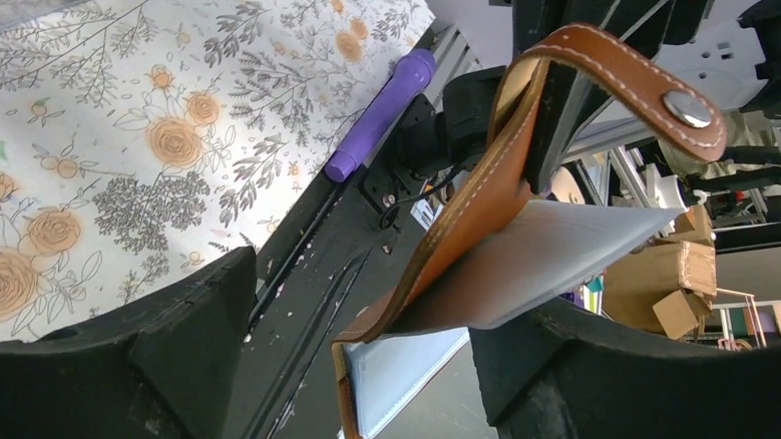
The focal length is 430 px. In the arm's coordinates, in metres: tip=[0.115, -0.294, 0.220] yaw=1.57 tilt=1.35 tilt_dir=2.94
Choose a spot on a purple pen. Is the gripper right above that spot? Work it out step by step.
Purple pen: pixel (410, 78)
Where the gripper would land: (354, 257)
Error right in the picture ≈ 0.243 m
Error up in the picture ≈ 0.311 m
Picture right, in the arm's axes = (cos(yaw), sin(yaw)) = (cos(1.57), sin(1.57)) = (0.001, 1.000)
Picture up, in the arm's axes = (-sin(yaw), cos(yaw)) = (-1.000, 0.001)
Move = error right * picture right + error up * picture up = 0.243 * (0.001, 1.000) + 0.311 * (-1.000, 0.001) = (-0.311, 0.243) m
Goal = tip + move = (0.115, -0.294) + (-0.311, 0.243) = (-0.196, -0.051) m
Length of the move = sqrt((-0.311)^2 + 0.243^2) = 0.395 m
Lined up (within 0.02 m)? 0.395 >= 0.02, so no
